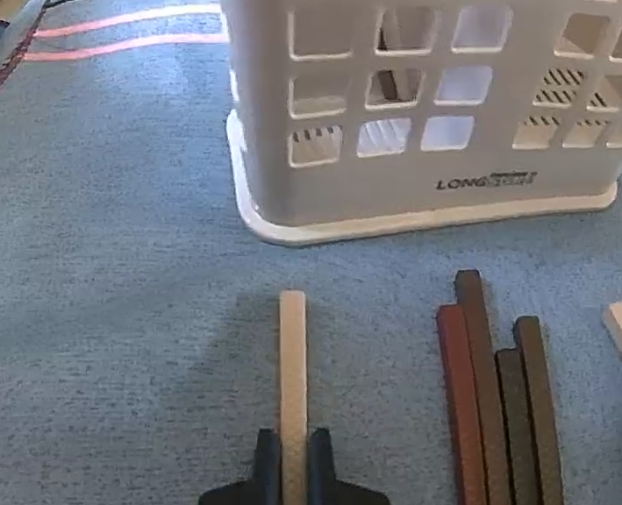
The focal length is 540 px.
Find which of the white plastic utensil holder located at (384, 186) and the spot at (203, 13) lies farther from the camera. Tell me briefly.
It would be the spot at (203, 13).

Could you work out the distance between the blue towel located at (94, 273) and the spot at (388, 487) (metres)? Tell me briefly.
Somewhere around 0.095 metres.

